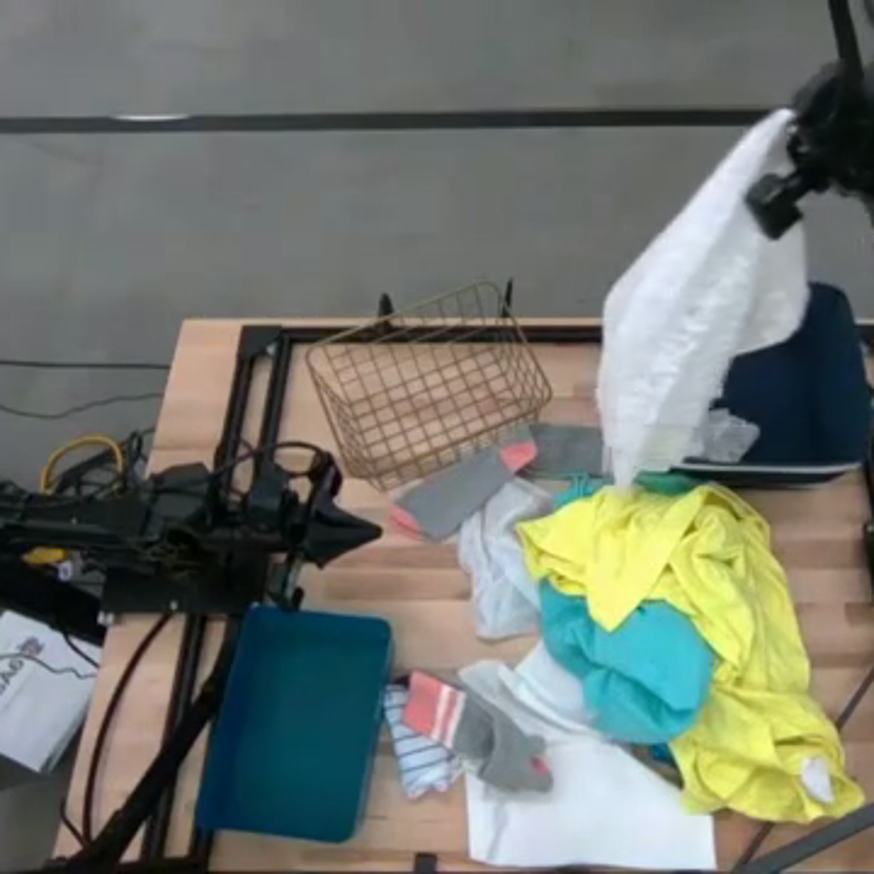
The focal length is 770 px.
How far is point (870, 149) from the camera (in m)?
0.59
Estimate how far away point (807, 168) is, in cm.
64.9
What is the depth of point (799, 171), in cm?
64.8
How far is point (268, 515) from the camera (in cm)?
79.4
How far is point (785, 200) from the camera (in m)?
0.65
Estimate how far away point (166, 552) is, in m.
0.85
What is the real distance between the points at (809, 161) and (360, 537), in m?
0.58
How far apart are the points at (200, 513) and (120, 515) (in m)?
0.14
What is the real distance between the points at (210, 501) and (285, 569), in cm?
10.6
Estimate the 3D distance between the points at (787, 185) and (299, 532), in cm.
59.1
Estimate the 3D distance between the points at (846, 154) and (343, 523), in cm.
60.5
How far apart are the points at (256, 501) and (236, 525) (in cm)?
7.4
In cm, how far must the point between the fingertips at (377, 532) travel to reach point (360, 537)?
1.9
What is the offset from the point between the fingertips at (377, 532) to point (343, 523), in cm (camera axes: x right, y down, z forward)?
-3.7, -1.1, -0.1
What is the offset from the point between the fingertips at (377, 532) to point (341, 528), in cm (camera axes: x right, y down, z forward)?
-4.3, -0.4, 1.0
